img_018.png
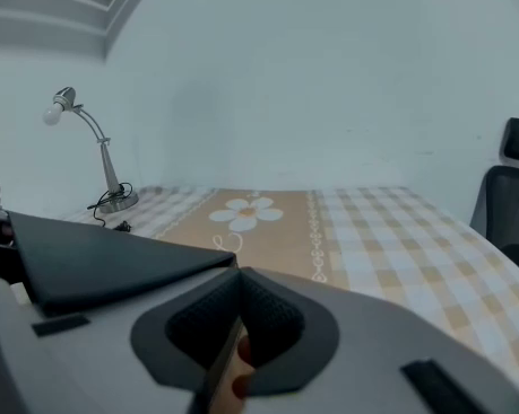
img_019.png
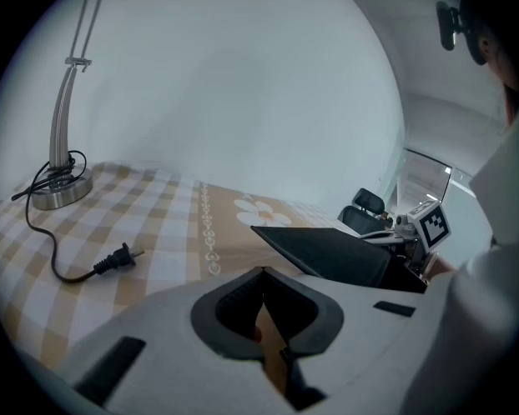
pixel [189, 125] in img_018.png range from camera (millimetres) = 529
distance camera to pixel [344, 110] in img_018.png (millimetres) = 429
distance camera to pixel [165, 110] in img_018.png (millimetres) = 519
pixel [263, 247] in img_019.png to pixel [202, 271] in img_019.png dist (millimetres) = 114
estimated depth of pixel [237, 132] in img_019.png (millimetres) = 367
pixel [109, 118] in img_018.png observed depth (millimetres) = 572
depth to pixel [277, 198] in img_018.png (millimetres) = 496
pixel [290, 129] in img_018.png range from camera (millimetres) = 481
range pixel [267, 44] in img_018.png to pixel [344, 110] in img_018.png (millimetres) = 307
